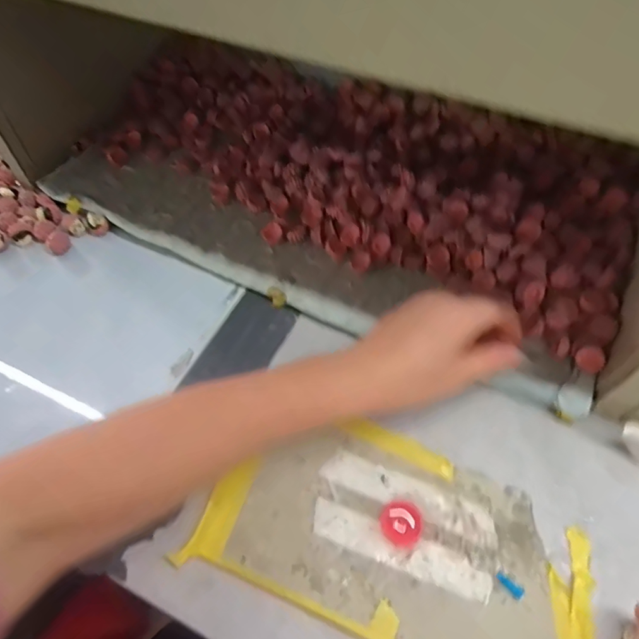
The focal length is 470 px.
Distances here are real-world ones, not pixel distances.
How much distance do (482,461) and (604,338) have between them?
13.1cm

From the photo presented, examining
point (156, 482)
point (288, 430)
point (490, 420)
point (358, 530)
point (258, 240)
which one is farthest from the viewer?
point (258, 240)

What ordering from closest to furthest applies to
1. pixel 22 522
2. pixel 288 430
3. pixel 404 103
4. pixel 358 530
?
pixel 22 522 < pixel 288 430 < pixel 358 530 < pixel 404 103

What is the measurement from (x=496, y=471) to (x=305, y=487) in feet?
0.444

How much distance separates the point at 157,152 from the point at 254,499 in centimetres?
38.9

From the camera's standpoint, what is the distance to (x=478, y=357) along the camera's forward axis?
321mm

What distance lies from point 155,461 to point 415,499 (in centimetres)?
17.8

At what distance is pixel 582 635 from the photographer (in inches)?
10.80

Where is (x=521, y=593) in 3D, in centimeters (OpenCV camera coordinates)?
(12.4, 16.8, 28.6)

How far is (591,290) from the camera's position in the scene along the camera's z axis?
36.6 centimetres

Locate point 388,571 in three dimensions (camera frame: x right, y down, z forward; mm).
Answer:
(43, 159, 293)

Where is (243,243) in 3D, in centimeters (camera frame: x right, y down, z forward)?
(-7.2, -7.2, 43.8)

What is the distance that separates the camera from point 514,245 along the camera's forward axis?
0.384 metres

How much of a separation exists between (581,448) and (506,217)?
195 millimetres

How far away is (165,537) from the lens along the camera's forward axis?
0.303 metres

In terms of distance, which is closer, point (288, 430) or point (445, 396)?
point (288, 430)

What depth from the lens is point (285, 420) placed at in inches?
10.69

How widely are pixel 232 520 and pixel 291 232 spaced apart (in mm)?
250

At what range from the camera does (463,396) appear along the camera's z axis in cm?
35.6

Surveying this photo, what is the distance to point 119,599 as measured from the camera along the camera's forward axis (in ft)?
2.751

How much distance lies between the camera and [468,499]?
31.7cm

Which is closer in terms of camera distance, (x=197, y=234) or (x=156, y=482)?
(x=156, y=482)
